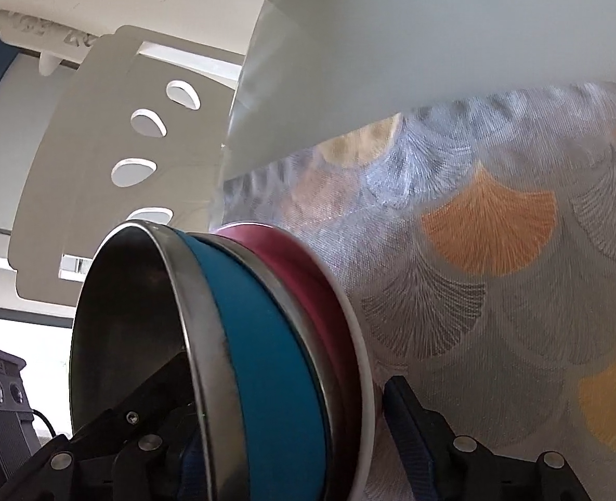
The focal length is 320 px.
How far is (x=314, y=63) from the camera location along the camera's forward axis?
0.223 meters

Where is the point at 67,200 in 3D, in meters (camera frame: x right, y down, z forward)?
(-0.221, -0.055, 0.235)

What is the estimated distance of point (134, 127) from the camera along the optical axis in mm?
287

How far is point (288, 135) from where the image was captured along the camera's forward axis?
0.215 metres

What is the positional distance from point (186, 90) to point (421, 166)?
1.020 feet

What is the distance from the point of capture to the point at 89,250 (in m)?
0.246

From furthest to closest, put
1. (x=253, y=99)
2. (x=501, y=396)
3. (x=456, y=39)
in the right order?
(x=253, y=99) > (x=456, y=39) > (x=501, y=396)

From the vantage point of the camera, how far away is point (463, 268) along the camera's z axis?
0.355 feet

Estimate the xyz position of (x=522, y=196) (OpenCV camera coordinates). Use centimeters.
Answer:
(7.9, -2.3, 9.9)

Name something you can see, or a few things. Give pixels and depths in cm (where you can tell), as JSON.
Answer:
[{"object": "patterned placemat", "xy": [507, 294], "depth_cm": 9.5}, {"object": "blue bowl", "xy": [268, 346]}, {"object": "pink bowl", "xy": [294, 262]}, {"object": "white plate", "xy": [364, 398]}]

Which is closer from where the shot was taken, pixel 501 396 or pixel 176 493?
pixel 176 493

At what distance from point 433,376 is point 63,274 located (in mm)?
290

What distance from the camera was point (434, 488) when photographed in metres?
0.058

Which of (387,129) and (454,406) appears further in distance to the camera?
(387,129)

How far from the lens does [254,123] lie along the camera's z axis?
0.816 ft

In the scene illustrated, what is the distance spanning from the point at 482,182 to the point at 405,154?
4.0cm

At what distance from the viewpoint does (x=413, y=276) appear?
12.1 centimetres

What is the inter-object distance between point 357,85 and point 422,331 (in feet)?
0.505
